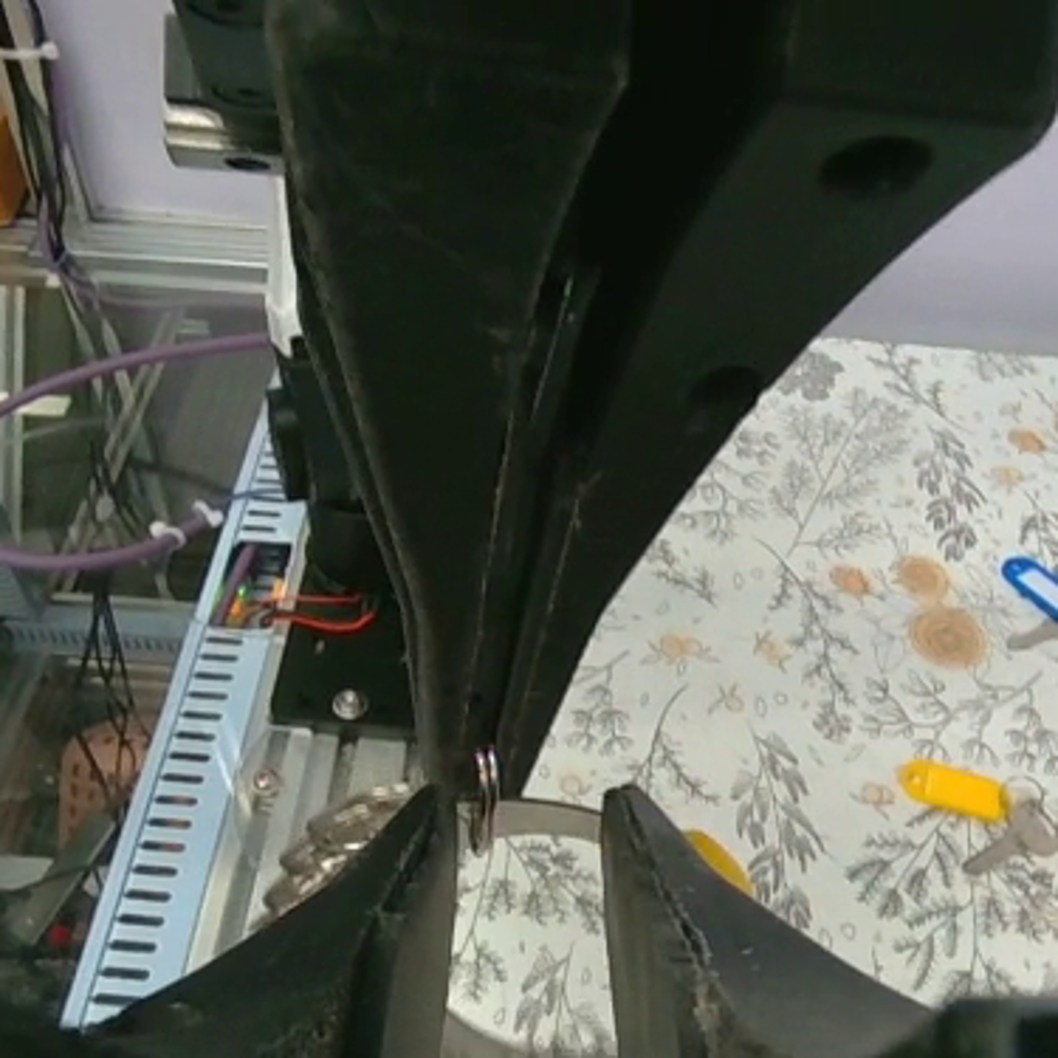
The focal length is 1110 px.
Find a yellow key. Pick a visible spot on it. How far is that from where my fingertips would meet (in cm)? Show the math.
Where the fingertips would meet: pixel (532, 808), depth ≈ 14.9 cm
Yellow key: pixel (943, 785), depth ≈ 48.6 cm
Forward = object depth - fingertip depth = 48.6 - 14.9 = 33.7 cm
Right of the fingertips ≈ 18.0 cm
Down from the fingertips ≈ 3.2 cm
Distance = sqrt(forward^2 + right^2 + down^2) = sqrt(33.7^2 + 18.0^2 + 3.2^2) = 38.3 cm
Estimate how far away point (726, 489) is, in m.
0.600
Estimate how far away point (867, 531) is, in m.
0.587
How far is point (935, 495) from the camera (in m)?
0.608
